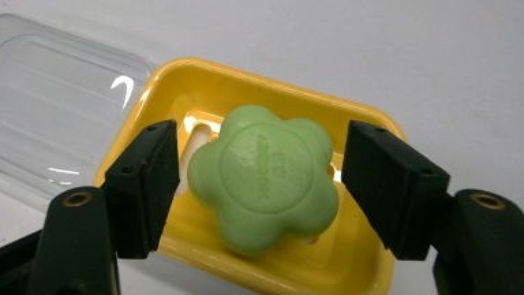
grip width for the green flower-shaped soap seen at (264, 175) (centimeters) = 6
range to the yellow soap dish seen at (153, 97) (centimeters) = 15
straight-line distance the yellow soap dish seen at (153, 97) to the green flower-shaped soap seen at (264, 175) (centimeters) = 7
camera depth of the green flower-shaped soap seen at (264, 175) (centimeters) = 12
